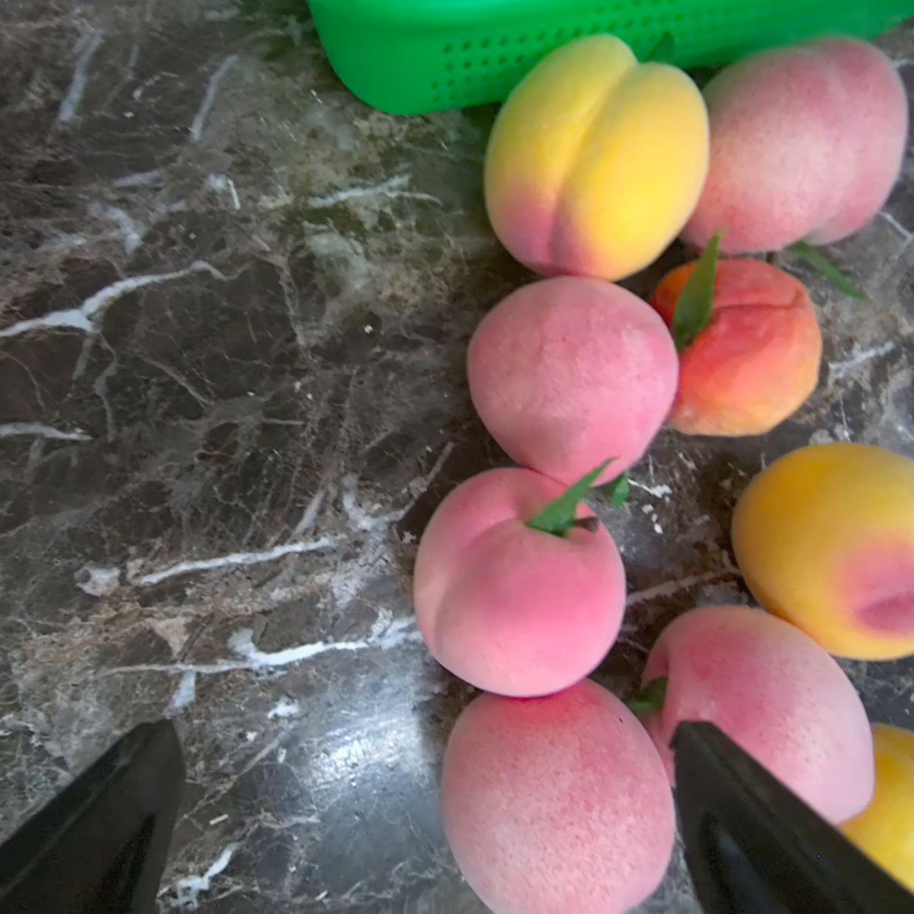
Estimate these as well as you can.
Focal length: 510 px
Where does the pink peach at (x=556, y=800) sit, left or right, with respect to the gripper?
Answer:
right
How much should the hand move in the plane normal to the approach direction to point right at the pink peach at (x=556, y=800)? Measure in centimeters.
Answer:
right by 4.3, down by 8.0
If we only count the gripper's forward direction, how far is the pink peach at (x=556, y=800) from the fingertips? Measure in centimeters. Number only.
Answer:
3.8
